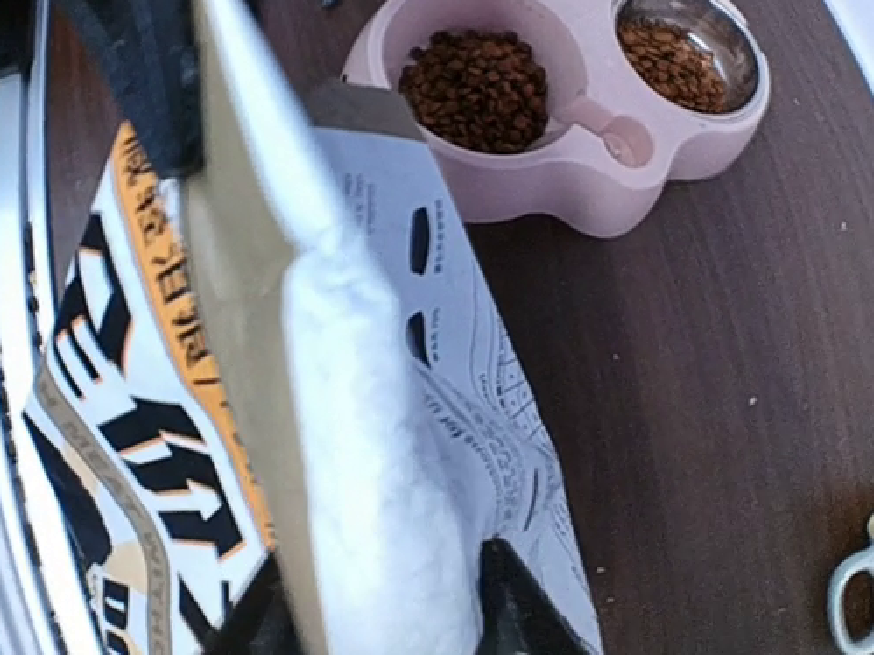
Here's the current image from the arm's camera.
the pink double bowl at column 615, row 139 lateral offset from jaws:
Right 13.4 cm
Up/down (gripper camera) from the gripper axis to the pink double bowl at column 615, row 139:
Up
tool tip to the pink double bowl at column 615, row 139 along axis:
26.2 cm
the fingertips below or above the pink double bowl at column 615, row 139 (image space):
Below
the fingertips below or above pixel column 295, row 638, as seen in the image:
Above
